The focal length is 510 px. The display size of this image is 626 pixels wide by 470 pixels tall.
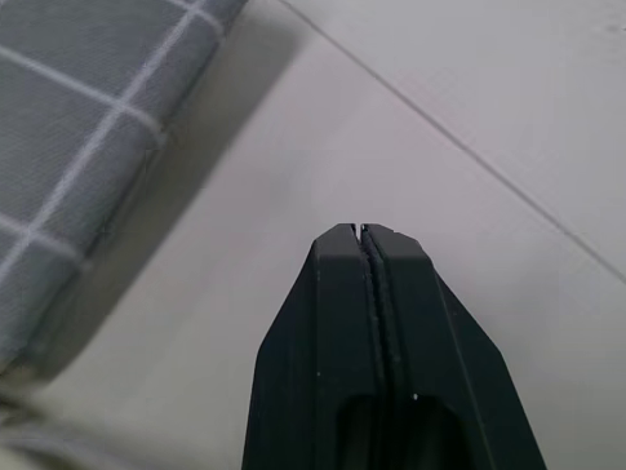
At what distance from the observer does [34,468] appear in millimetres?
112

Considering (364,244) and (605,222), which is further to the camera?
(605,222)

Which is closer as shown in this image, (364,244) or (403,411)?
(403,411)

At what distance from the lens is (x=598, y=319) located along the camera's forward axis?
0.471ft

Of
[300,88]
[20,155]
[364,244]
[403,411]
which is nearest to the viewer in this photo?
[403,411]

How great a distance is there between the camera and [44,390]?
120mm

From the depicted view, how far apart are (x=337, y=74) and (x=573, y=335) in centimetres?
11.1

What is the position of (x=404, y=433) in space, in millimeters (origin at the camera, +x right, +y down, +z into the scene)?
(11, 24, 63)

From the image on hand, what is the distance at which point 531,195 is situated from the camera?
0.538 feet

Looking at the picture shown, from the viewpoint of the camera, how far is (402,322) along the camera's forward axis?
0.219 feet

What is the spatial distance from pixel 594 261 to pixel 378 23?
0.379ft

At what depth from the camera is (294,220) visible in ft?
0.472

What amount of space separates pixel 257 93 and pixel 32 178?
75 millimetres

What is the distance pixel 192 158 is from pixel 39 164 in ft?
0.143

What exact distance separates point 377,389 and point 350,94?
5.11 inches

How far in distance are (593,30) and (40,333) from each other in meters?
0.238

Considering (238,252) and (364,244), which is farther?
(238,252)

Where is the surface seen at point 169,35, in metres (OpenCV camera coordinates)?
(-0.041, -0.058, 0.143)

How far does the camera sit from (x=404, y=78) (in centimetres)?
18.2

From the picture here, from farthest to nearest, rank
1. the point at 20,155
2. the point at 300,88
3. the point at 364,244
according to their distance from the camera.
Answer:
the point at 300,88 → the point at 20,155 → the point at 364,244

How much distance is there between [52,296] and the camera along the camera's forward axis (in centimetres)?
11.5

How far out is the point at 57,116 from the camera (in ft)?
0.412

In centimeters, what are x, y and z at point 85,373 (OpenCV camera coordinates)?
(-5.4, 3.3, 12.1)
